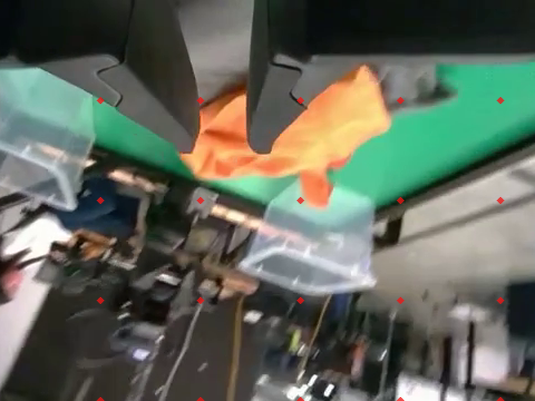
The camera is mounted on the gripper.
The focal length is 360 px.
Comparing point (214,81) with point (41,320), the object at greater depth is point (41,320).
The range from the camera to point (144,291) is 55 centimetres.
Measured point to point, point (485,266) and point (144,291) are 345 centimetres apart.
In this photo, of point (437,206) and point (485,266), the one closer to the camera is point (437,206).
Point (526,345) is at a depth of 320 centimetres.
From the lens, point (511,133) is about 42 centimetres away.
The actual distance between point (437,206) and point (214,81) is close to 245 centimetres.
